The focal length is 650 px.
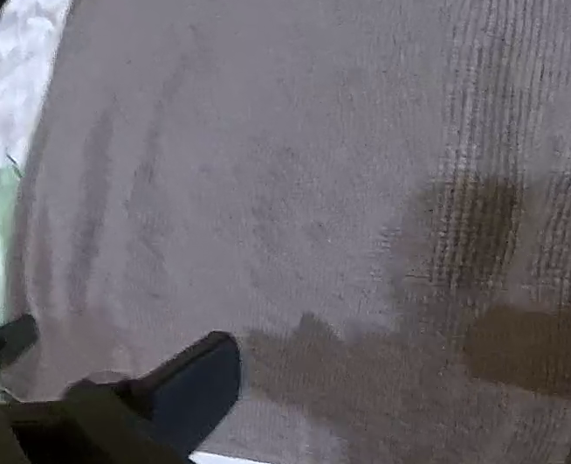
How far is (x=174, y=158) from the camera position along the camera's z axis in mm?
278

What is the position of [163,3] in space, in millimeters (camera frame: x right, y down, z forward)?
(-71, -122, 339)

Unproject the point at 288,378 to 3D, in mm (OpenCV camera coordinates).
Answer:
(0, 45, 198)

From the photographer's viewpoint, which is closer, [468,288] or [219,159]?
[468,288]

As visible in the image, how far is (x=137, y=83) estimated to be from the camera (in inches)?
12.99

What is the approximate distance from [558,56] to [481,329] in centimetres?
7.1

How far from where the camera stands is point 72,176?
1.168 ft

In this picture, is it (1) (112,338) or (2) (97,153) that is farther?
(2) (97,153)

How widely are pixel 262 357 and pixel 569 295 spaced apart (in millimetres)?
106

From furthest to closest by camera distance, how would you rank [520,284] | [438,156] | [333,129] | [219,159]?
[219,159], [333,129], [438,156], [520,284]

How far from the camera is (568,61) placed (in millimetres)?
145

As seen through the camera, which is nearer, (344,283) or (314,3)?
(344,283)

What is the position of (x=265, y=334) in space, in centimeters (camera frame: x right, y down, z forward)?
(-0.7, 3.3, 21.0)

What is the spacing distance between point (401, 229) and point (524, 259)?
0.04 metres

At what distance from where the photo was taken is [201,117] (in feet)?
0.89

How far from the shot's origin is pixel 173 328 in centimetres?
24.8

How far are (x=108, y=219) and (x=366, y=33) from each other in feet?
0.54

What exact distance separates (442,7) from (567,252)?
0.09 m

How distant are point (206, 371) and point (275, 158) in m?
0.11

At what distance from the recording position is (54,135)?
1.296ft

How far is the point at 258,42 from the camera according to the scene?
0.26 meters

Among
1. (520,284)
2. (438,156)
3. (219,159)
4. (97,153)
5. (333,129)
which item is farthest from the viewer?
(97,153)

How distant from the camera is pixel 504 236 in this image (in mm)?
151
